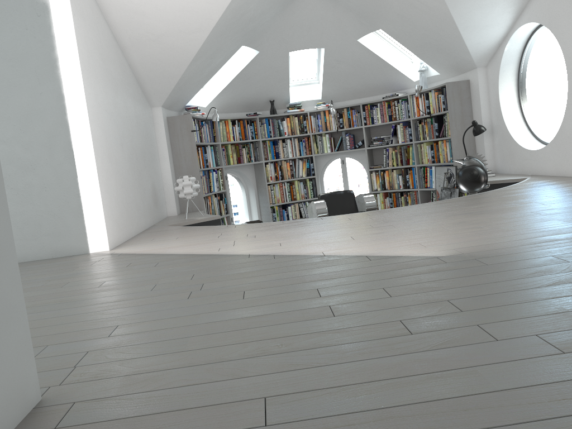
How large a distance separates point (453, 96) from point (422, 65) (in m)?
0.94

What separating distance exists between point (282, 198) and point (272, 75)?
212cm

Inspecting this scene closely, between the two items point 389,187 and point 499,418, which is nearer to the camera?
point 499,418

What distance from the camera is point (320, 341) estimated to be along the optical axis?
5.01ft

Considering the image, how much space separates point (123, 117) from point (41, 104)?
1158mm

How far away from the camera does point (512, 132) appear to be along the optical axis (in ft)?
21.0

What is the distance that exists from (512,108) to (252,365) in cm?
624

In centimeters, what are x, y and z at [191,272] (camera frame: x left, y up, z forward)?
(54, -41, 282)

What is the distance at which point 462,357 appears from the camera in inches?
50.8

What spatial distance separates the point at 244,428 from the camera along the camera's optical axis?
1.08 metres

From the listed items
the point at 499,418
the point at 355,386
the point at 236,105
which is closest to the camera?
the point at 499,418

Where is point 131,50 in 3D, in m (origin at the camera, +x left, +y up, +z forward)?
(1.70, 1.64, 5.45)

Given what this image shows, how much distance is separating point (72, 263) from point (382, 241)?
2285mm

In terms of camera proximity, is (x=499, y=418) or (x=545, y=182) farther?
(x=545, y=182)

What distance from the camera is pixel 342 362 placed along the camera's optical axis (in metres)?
1.35

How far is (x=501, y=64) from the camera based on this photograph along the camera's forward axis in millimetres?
6423

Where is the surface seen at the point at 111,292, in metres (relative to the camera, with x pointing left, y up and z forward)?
(0.90, -0.48, 2.57)

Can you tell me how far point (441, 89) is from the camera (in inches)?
286

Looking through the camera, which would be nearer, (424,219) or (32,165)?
(424,219)

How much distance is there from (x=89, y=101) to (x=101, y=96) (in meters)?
0.39

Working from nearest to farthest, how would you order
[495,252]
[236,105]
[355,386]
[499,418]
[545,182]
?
[499,418] → [355,386] → [495,252] → [545,182] → [236,105]

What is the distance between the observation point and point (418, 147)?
8.02 metres

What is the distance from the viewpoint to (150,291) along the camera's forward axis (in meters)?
2.48
